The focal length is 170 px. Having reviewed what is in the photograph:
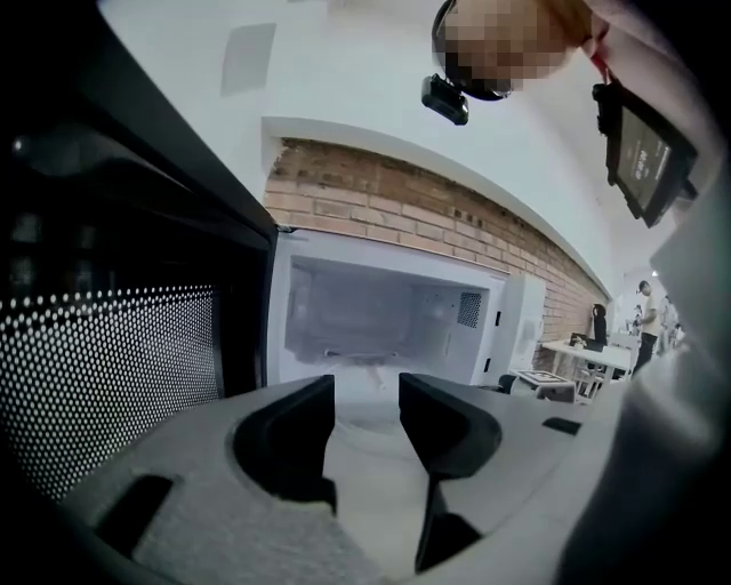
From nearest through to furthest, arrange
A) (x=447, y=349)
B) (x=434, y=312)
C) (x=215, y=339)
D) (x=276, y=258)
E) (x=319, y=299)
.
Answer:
(x=215, y=339) < (x=276, y=258) < (x=447, y=349) < (x=434, y=312) < (x=319, y=299)

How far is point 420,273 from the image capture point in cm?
20.2

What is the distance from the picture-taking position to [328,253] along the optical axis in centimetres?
17.8

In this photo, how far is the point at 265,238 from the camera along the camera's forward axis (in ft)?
0.407

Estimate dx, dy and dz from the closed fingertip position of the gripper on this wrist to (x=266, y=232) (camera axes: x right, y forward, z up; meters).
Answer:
(-0.087, 0.013, 0.099)

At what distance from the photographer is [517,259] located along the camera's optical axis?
0.731m

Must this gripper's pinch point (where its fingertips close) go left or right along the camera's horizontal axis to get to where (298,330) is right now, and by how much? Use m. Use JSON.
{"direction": "left", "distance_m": 0.165}

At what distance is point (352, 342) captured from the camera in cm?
43.3

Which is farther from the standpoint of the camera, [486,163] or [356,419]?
[486,163]

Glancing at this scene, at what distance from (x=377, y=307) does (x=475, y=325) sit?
0.268m

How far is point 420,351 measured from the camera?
0.389 meters

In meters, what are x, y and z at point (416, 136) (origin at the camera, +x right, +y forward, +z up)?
(0.155, 0.415, 0.474)

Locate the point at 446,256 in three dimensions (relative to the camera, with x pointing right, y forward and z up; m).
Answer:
(0.103, 0.208, 0.043)

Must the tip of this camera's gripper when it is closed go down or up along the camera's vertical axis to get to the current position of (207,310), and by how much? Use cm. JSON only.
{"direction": "up", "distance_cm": 4.1}

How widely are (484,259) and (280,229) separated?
80.4cm

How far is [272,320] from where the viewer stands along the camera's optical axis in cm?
17.1

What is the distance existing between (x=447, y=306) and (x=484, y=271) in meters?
0.119

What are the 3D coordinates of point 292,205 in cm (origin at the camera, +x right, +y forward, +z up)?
(-23.7, 50.1, 27.6)

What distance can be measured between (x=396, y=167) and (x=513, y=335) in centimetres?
65.3

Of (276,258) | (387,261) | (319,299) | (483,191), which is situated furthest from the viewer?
(483,191)

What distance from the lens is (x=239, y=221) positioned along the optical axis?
8.3 centimetres

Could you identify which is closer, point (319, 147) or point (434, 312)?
point (434, 312)

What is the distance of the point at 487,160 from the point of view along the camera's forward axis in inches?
18.43

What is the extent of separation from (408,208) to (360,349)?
1.663 feet

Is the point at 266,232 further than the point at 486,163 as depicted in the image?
No

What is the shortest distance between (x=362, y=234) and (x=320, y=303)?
0.269 metres

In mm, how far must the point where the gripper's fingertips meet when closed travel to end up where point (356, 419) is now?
162
